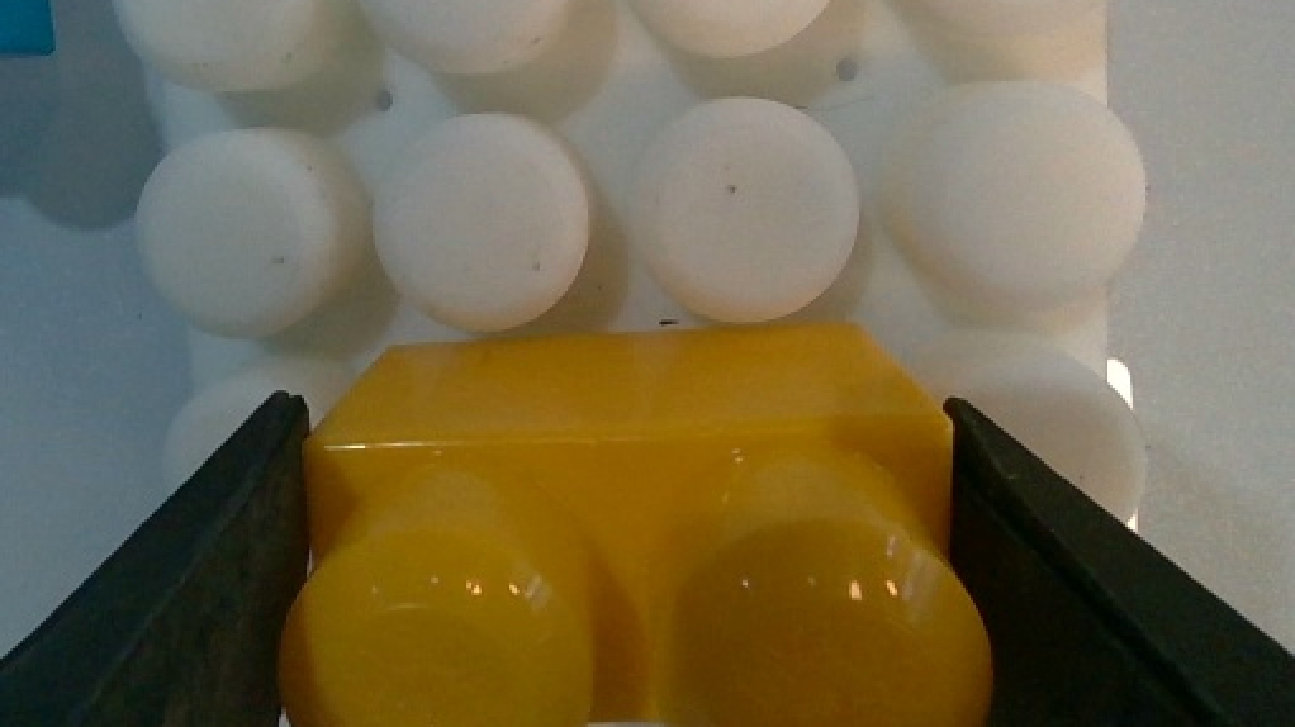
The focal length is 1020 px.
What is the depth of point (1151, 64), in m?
0.134
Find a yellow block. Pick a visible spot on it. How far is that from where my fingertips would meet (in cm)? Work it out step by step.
Where the fingertips would meet: at (614, 432), depth ≈ 10.2 cm
Yellow block: at (675, 528), depth ≈ 8.8 cm
Forward = object depth − fingertip depth = 8.8 − 10.2 = -1.4 cm
Right of the fingertips ≈ 0.4 cm
Down from the fingertips ≈ 0.5 cm
Total distance = √(forward² + right² + down²) = √((-1.4)² + 0.4² + 0.5²) = 1.5 cm
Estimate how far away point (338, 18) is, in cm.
12.6
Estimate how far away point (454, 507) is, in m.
0.083
